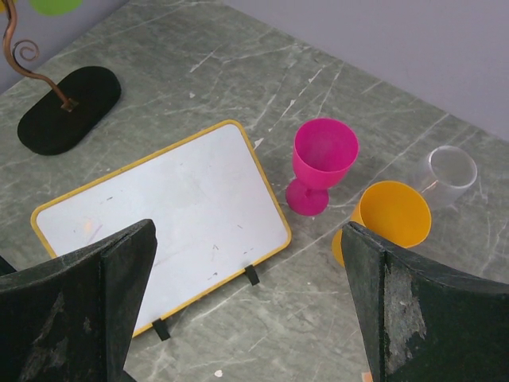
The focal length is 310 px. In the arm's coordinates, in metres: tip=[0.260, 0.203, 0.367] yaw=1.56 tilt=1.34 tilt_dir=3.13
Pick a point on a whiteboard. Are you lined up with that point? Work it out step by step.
Whiteboard: at (205, 194)
Going straight down, the gripper lands at: (258, 303)
Gap right in the picture ≈ -0.074 m
Gap up in the picture ≈ 0.136 m
Picture right, in the arm's axes = (cos(yaw), sin(yaw)) = (cos(1.56), sin(1.56)) = (0.011, 1.000)
Picture up, in the arm's axes = (-sin(yaw), cos(yaw)) = (-1.000, 0.011)
Move = gap right · picture right + gap up · picture up = -0.074 · (0.011, 1.000) + 0.136 · (-1.000, 0.011) = (-0.137, -0.073) m
New position = tip + move = (0.260, 0.203) + (-0.137, -0.073) = (0.123, 0.130) m
Length of the move = √((-0.137)² + (-0.073)²) = 0.155 m
Lined up (within 0.02 m)? 0.155 ≥ 0.02, so no
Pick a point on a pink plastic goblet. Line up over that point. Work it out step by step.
Pink plastic goblet: at (326, 145)
Going straight down, the gripper lands at: (258, 303)
Gap right in the picture ≈ 0.098 m
Gap up in the picture ≈ 0.202 m
Picture right, in the arm's axes = (cos(yaw), sin(yaw)) = (cos(1.56), sin(1.56)) = (0.011, 1.000)
Picture up, in the arm's axes = (-sin(yaw), cos(yaw)) = (-1.000, 0.011)
Move = gap right · picture right + gap up · picture up = 0.098 · (0.011, 1.000) + 0.202 · (-1.000, 0.011) = (-0.201, 0.100) m
New position = tip + move = (0.260, 0.203) + (-0.201, 0.100) = (0.059, 0.303) m
Length of the move = √((-0.201)² + 0.100²) = 0.225 m
Already lined up (within 0.02 m)? 0.225 ≥ 0.02, so no
